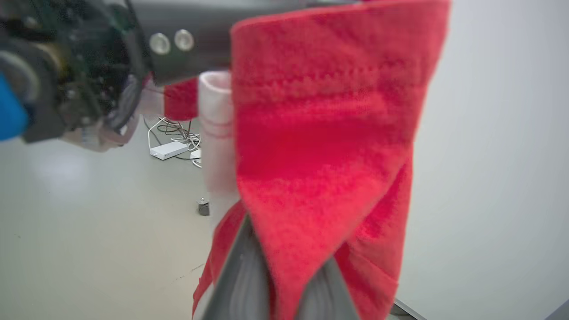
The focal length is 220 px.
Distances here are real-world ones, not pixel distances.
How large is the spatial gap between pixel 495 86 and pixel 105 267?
3.477 feet

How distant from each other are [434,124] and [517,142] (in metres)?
0.159

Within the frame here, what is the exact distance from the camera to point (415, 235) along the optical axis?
1.901ft

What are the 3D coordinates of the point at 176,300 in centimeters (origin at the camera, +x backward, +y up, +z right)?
(-56.4, -37.5, -28.0)

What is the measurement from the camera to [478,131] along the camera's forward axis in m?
0.462

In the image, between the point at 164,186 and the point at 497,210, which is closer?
the point at 497,210

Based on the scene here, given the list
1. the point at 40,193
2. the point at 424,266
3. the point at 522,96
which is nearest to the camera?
the point at 522,96

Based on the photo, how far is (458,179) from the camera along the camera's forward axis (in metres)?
0.502

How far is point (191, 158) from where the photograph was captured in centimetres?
121.6

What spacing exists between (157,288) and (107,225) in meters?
0.311

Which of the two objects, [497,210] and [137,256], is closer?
[497,210]

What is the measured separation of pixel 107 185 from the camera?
0.877 metres

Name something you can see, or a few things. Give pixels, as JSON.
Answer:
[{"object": "cloth", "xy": [320, 133]}]

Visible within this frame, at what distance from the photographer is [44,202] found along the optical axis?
72.7 cm

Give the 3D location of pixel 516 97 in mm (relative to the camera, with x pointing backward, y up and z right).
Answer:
(-415, 126, 476)

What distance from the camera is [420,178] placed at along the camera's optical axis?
1.803 ft

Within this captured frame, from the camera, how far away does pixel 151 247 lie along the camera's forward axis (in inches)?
26.82

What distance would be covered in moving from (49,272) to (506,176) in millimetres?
1135
